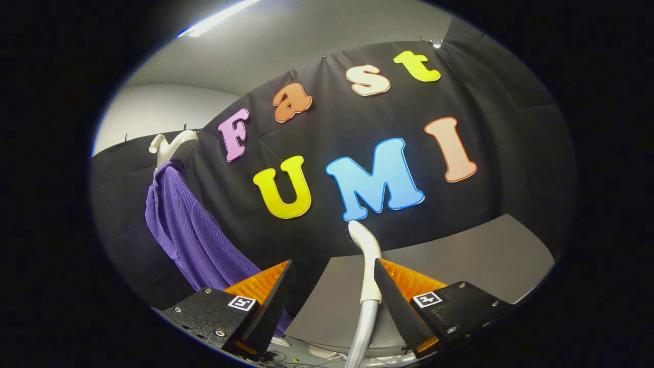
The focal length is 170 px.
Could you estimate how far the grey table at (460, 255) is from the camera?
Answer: 269 mm
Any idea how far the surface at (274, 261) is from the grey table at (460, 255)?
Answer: 870 mm
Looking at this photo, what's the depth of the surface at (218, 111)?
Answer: 1799 mm
